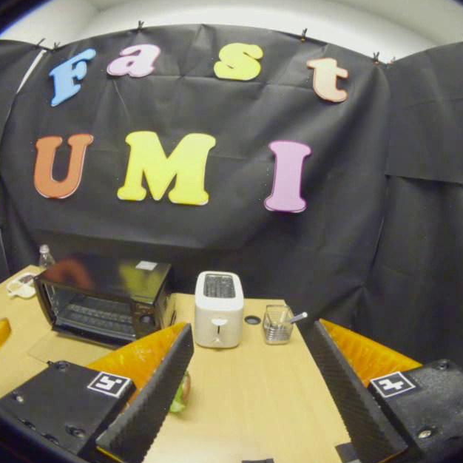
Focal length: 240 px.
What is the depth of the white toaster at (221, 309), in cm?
56.0
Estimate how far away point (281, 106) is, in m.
0.79
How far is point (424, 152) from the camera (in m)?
0.63
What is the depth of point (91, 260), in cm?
61.3
